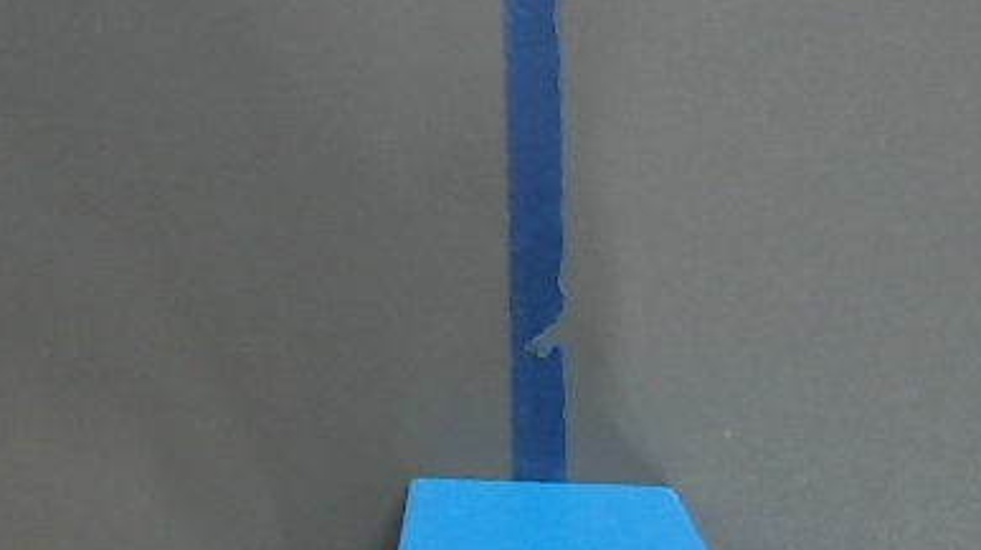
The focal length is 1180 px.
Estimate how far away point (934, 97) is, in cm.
20.9
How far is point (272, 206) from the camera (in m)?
0.209
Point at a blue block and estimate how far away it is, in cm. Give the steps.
Pixel: (642, 541)
Endpoints: (400, 538), (694, 533)
Span in the image = √((694 − 400)² + (538 − 533)²) = 294 px
Real span ≈ 4.7 cm
Distance = focal length × real span / span in the image = 1180 × 4.7 / 294 = 18.9 cm
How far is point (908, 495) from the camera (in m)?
0.214
